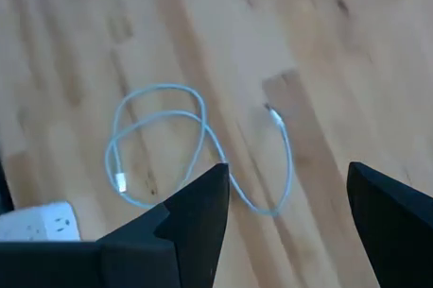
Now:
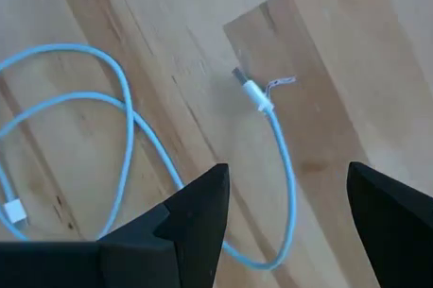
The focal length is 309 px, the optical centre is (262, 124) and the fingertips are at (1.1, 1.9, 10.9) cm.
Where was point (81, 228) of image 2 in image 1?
[159, 193]
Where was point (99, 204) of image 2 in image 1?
[175, 177]
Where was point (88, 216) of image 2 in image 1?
[166, 185]
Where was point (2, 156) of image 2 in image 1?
[119, 146]
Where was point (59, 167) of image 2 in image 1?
[153, 154]
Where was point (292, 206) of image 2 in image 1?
[289, 180]
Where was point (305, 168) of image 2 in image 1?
[299, 158]
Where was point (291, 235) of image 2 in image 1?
[285, 196]
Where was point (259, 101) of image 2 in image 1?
[277, 120]
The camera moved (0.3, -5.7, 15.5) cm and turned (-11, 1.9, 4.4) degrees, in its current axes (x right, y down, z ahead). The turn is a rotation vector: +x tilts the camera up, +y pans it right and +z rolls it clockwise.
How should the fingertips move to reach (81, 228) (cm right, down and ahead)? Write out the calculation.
In image 1: (159, 193)
Lens distortion: small
With the camera's turn undone = (159, 193) rotated by (11, -1.9, -4.4) degrees = (154, 141)
Disparity in y = 141 - 228 = -87 px
Pixels from centre = 141 - 124 = 17 px
Depth = (focal length * move down - pixels from centre * move ahead) / disparity = (309 * (-5.7) - 17 * 15.5) / (-87) = (-1761.3 - 263.5) / (-87) = -2024.8 / (-87) = 23.3 cm
Right of the camera = (x - centre x) * depth / focal length = (81 - 262) * 23.3 / 309 = -13.6 cm
Down from the camera = (y - centre y) * depth / focal length = (228 - 124) * 23.3 / 309 = 7.8 cm
From the fingertips = (right, down, depth) - fingertips = (-13.6, 7.8, 23.3) - (1.1, 1.9, 10.9) = (-14.7, 5.9, 12.4) cm
Between the fingers? no
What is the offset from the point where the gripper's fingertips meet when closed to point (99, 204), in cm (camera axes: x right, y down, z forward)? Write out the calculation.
In image 1: (175, 177)
Lens distortion: small
With the camera's turn undone = (175, 177) rotated by (11, -1.9, -4.4) degrees = (167, 124)
Disparity in y = 124 - 204 = -80 px
Pixels from centre = 124 - 124 = 0 px
Depth = (focal length * move down - pixels from centre * move ahead) / disparity = (309 * (-5.7) - 0 * 15.5) / (-80) = (-1761.3 - 0) / (-80) = -1761.3 / (-80) = 22.0 cm
Right of the camera = (x - centre x) * depth / focal length = (99 - 262) * 22.0 / 309 = -11.6 cm
Down from the camera = (y - centre y) * depth / focal length = (204 - 124) * 22.0 / 309 = 5.7 cm
From the fingertips = (right, down, depth) - fingertips = (-11.6, 5.7, 22.0) - (1.1, 1.9, 10.9) = (-12.7, 3.8, 11.1) cm
Between the fingers? no
